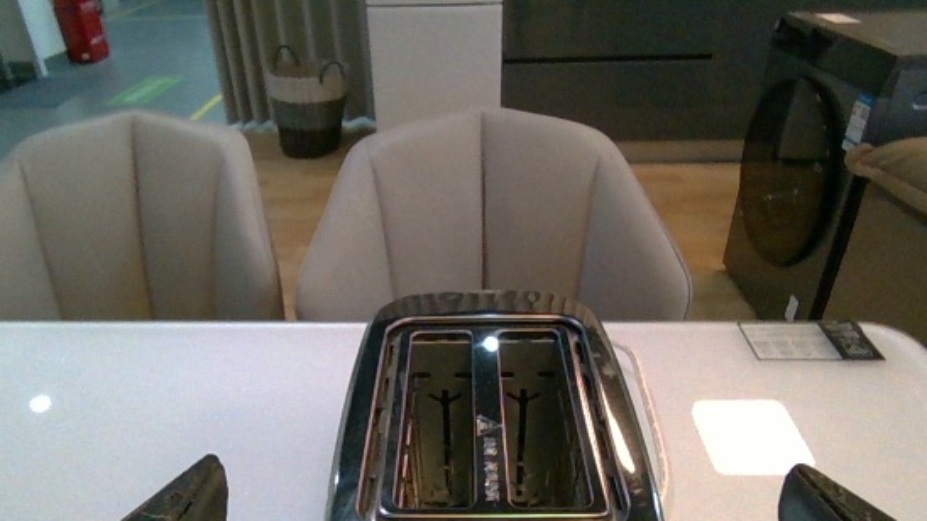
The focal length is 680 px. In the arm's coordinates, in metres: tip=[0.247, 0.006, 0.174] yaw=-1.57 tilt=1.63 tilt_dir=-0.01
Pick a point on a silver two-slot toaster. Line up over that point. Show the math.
Silver two-slot toaster: at (489, 479)
Spot straight below the gripper: below the picture
Error right in the picture ≈ 0.008 m
Error up in the picture ≈ 0.171 m
Picture right, in the arm's axes = (cos(yaw), sin(yaw)) = (cos(-1.57), sin(-1.57)) = (0.001, -1.000)
Picture up, in the arm's axes = (-sin(yaw), cos(yaw)) = (1.000, 0.001)
Move = error right × picture right + error up × picture up = 0.008 × (0.001, -1.000) + 0.171 × (1.000, 0.001) = (0.171, -0.008) m
New position = tip + move = (0.247, 0.006) + (0.171, -0.008) = (0.418, -0.002) m
Length of the move = √(0.171² + (-0.008)²) = 0.171 m
Lined up before moving (within 0.02 m)? 0.171 ≥ 0.02, so no
